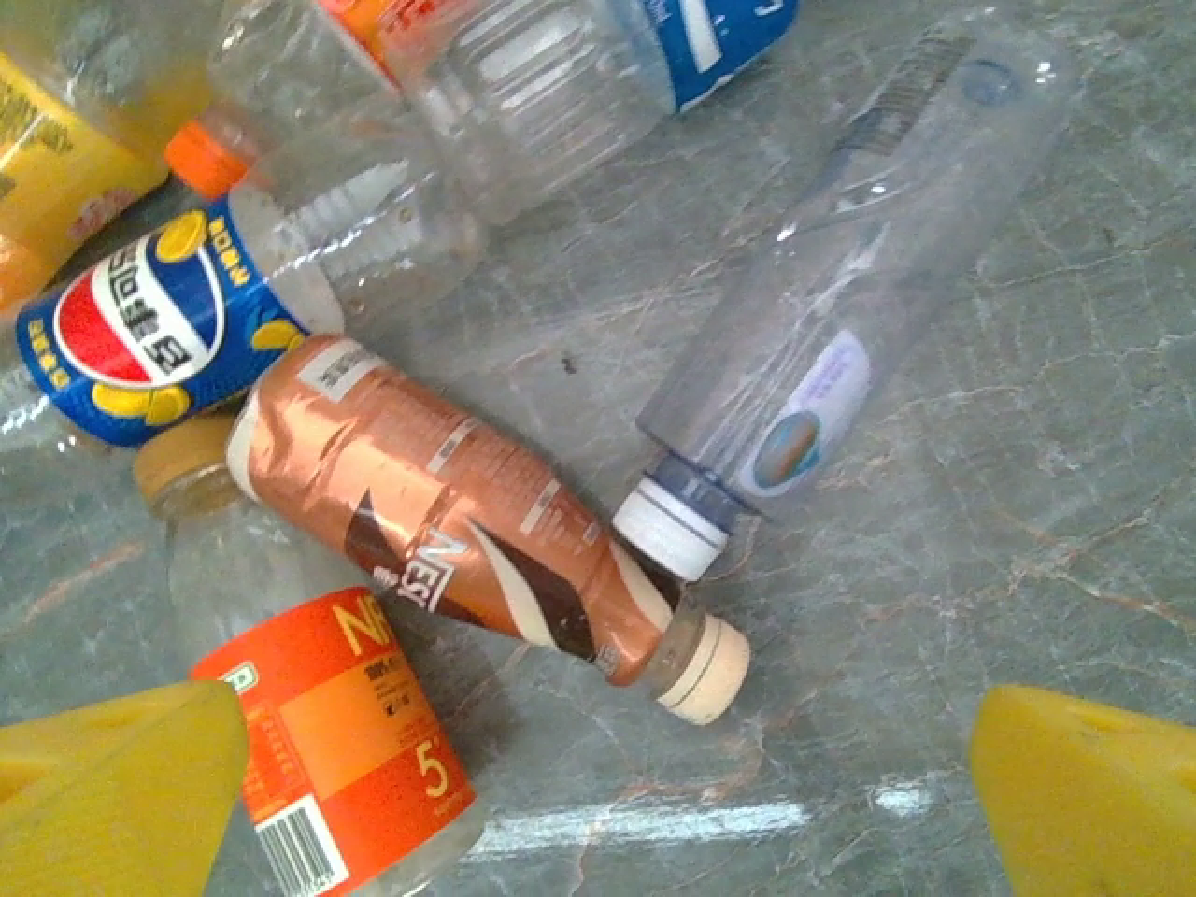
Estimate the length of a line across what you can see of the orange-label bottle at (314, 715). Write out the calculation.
True span ≈ 7.4 cm
Edges: (267, 623), (391, 864)
Span in the image = √((391 − 267)² + (864 − 623)²) = 271 px
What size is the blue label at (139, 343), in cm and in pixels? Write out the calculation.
True span ≈ 7.4 cm
Edges: (50, 397), (258, 274)
Span in the image = √((258 − 50)² + (397 − 274)²) = 242 px
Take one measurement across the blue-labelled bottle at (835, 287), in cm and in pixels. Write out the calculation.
True span ≈ 5.4 cm
Edges: (767, 235), (911, 345)
Span in the image = √((911 − 767)² + (345 − 235)²) = 181 px
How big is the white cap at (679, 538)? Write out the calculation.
True span ≈ 3.1 cm
Edges: (625, 499), (711, 562)
Span in the image = √((711 − 625)² + (562 − 499)²) = 107 px
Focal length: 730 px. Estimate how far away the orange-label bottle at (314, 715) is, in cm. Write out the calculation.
Distance = focal length × true span ÷ span in the image = 730 × 7.4 ÷ 271 = 19.9 cm
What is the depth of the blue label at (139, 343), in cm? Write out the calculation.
Distance = focal length × true span ÷ span in the image = 730 × 7.4 ÷ 242 = 22.3 cm
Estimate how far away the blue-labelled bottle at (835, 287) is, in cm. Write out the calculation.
Distance = focal length × true span ÷ span in the image = 730 × 5.4 ÷ 181 = 21.8 cm
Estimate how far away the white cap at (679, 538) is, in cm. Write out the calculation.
Distance = focal length × true span ÷ span in the image = 730 × 3.1 ÷ 107 = 21.1 cm
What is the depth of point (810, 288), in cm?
20.0
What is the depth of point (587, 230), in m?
0.261
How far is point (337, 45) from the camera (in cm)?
22.2
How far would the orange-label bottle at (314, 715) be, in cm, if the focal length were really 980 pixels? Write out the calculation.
Distance = focal length × true span ÷ span in the image = 980 × 7.4 ÷ 271 = 26.8 cm
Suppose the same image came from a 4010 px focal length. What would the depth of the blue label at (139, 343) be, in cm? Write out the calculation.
Distance = focal length × true span ÷ span in the image = 4010 × 7.4 ÷ 242 = 122.6 cm
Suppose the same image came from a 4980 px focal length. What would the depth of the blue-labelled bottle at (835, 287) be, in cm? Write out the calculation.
Distance = focal length × true span ÷ span in the image = 4980 × 5.4 ÷ 181 = 148.6 cm
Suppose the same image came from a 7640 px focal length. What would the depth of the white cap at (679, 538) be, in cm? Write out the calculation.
Distance = focal length × true span ÷ span in the image = 7640 × 3.1 ÷ 107 = 221.3 cm
